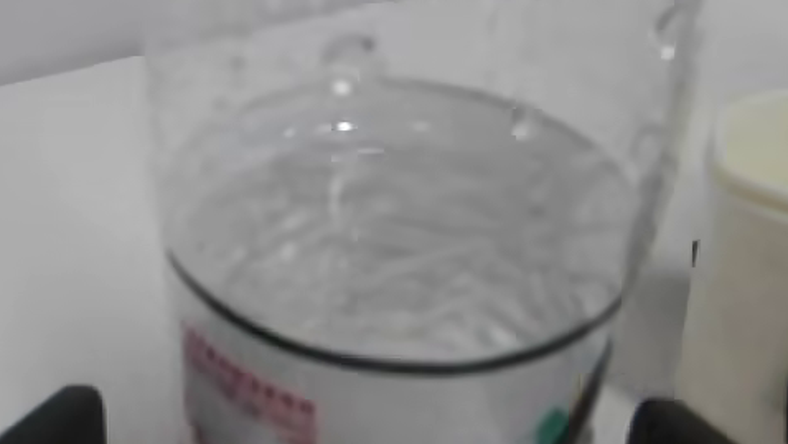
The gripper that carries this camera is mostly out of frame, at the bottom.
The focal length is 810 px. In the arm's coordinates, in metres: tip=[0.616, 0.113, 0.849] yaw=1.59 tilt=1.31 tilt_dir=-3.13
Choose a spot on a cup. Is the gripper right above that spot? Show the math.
Cup: pixel (787, 274)
Where the gripper would land: below the picture
Offset right in the picture ~ 0.097 m
Offset up in the picture ~ 0.067 m
Picture right, in the arm's axes = (cos(yaw), sin(yaw)) = (cos(1.59), sin(1.59)) = (-0.019, 1.000)
Picture up, in the arm's axes = (-sin(yaw), cos(yaw)) = (-1.000, -0.019)
Move = offset right * picture right + offset up * picture up = 0.097 * (-0.019, 1.000) + 0.067 * (-1.000, -0.019) = (-0.069, 0.096) m
Target = tip + move = (0.616, 0.113) + (-0.069, 0.096) = (0.547, 0.209) m
Length of the move = sqrt((-0.069)**2 + 0.096**2) = 0.118 m
Lined up (within 0.02 m)? 0.118 >= 0.02, so no
